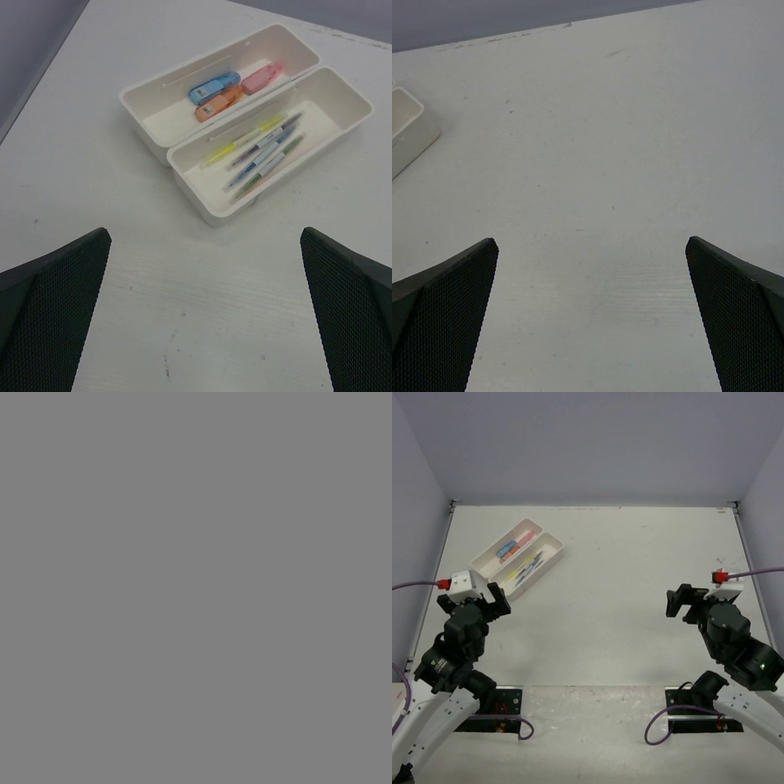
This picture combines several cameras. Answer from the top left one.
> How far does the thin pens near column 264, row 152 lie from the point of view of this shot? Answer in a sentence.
I'd say 0.413 meters.
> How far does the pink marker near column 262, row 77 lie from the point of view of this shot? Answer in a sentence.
I'd say 0.466 meters.
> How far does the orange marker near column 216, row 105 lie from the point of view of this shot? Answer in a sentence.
I'd say 0.433 meters.
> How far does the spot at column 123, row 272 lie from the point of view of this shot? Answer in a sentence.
I'd say 0.348 meters.
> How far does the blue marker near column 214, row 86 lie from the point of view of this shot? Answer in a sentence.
I'd say 0.447 meters.
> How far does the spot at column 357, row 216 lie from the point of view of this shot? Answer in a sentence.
I'd say 0.395 meters.
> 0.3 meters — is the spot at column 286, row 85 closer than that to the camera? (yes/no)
no
